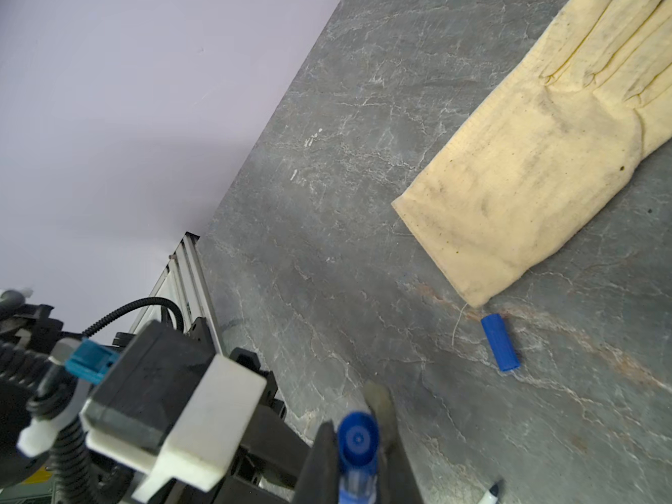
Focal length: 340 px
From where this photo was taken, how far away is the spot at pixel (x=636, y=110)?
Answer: 20.8 centimetres.
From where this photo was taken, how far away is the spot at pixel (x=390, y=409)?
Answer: 8.7 centimetres.
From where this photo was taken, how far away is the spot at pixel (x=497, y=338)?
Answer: 22.4 centimetres.
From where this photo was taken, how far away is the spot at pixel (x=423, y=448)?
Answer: 24.8 centimetres.
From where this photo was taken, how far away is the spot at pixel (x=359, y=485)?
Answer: 7.9 centimetres.
